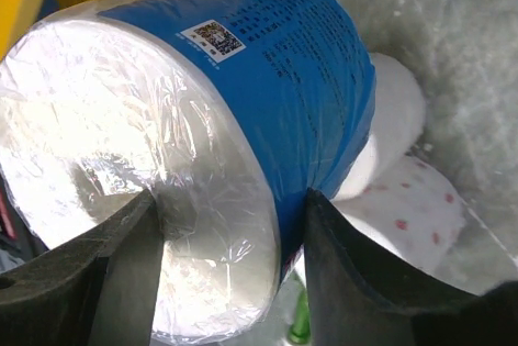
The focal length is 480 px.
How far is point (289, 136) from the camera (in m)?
0.128
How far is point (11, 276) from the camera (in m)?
0.080
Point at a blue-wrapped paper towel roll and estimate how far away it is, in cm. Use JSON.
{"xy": [183, 89], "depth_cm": 11.4}
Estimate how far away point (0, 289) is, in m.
0.071
